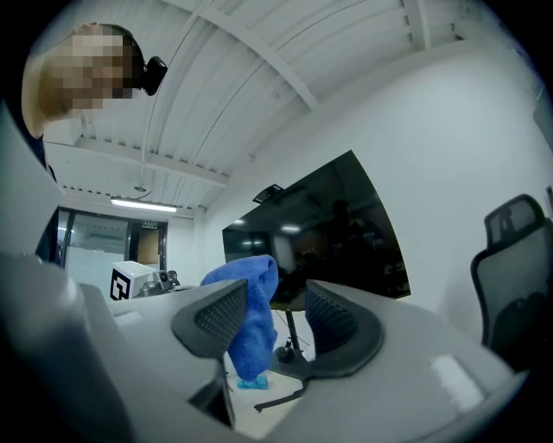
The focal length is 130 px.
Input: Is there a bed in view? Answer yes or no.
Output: no
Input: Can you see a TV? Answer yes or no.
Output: yes
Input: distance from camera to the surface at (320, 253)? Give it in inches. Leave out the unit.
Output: 25.0
